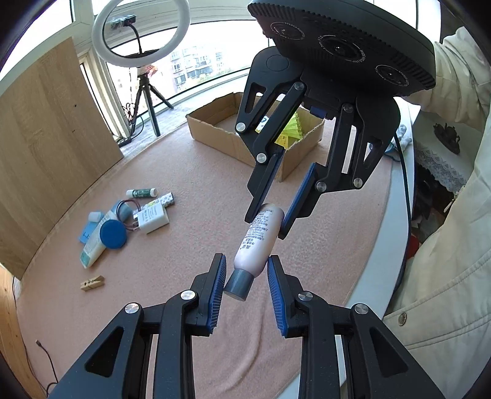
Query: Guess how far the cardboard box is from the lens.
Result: about 34.2 centimetres
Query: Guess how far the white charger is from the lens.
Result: about 26.6 centimetres
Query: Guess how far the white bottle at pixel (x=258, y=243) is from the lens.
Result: about 11.8 centimetres
